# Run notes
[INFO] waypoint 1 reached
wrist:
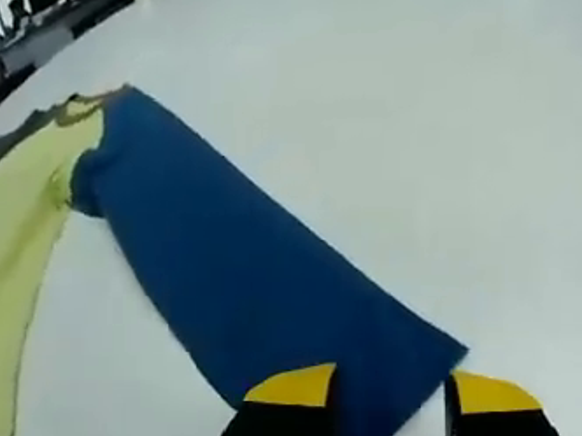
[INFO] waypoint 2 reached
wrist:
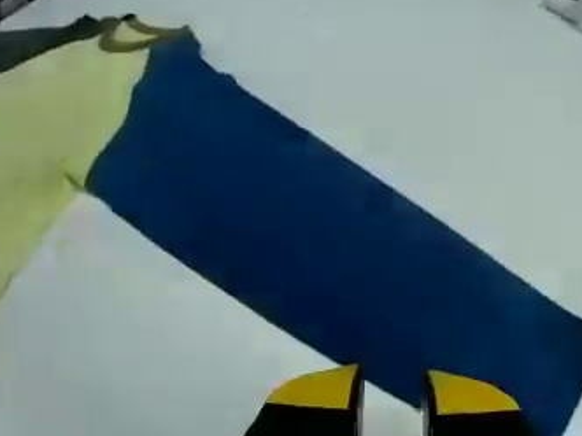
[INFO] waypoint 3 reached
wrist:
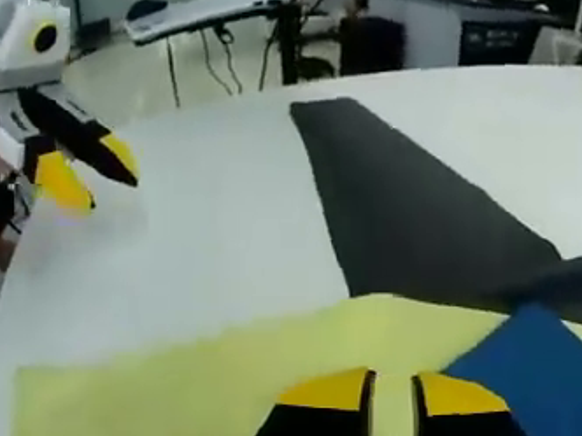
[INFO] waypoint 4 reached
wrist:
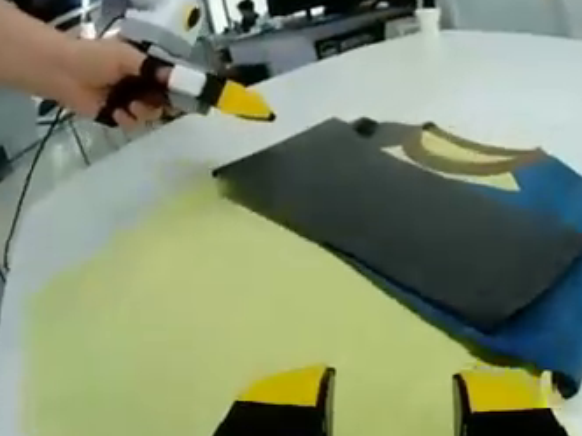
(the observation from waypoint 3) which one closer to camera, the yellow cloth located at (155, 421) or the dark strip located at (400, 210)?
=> The yellow cloth is nearer.
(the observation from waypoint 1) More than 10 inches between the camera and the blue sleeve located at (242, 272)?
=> No.
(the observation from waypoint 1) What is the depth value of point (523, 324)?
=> Looks like 5.7 inches.
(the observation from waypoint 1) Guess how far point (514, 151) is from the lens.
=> Its depth is about 8.6 inches.
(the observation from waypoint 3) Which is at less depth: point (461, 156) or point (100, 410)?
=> Point (100, 410) is nearer the lens.
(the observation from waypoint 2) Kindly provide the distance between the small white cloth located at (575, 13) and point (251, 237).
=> The distance is about 25.2 inches.
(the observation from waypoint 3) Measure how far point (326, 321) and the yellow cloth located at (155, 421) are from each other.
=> Just about 4.4 inches.
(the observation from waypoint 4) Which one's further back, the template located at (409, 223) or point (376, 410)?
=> The template located at (409, 223).
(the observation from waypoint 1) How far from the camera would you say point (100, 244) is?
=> The camera is 9.8 inches from point (100, 244).
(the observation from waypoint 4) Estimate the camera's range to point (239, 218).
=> I'd estimate 12.1 inches.
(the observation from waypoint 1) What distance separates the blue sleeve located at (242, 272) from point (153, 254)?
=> Roughly 2.6 inches.
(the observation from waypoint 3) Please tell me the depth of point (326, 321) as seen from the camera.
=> About 7.9 inches.
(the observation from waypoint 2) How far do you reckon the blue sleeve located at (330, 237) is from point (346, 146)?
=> Best guess: 3.0 inches.
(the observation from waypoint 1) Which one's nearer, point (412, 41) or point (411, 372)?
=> Closer: point (411, 372)
